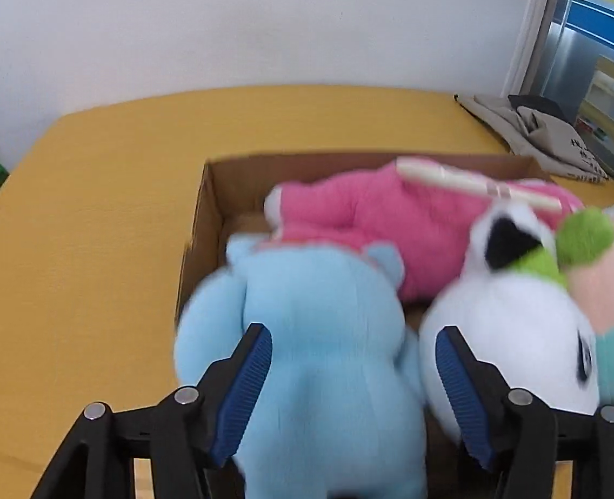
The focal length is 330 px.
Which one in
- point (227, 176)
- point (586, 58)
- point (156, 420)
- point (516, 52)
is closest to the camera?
point (156, 420)

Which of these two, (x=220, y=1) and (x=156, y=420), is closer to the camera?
(x=156, y=420)

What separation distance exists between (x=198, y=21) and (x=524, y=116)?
0.755m

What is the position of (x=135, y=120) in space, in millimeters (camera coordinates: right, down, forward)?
(-384, -274, 621)

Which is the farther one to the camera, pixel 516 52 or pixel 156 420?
pixel 516 52

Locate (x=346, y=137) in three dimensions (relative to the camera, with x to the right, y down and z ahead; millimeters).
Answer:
(68, -201, 571)

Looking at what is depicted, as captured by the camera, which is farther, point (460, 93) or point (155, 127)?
point (460, 93)

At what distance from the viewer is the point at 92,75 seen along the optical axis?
60.6cm

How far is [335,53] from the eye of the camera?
70.8 cm

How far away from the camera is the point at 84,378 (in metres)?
0.245

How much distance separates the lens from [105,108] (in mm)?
668

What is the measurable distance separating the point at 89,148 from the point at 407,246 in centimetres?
62.4

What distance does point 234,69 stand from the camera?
0.695 m

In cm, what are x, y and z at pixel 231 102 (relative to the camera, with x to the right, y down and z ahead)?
(-17.5, -31.9, 67.0)

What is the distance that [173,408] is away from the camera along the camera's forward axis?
75 mm

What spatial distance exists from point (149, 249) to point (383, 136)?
1.469 ft

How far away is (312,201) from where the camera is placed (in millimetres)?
290

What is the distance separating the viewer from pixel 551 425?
0.056 metres

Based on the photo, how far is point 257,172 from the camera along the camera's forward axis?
336mm

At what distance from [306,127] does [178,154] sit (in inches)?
9.37

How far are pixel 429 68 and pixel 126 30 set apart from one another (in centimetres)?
78.4

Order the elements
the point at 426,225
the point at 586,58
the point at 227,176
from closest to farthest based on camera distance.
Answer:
1. the point at 426,225
2. the point at 227,176
3. the point at 586,58

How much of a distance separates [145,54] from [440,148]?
0.690 m
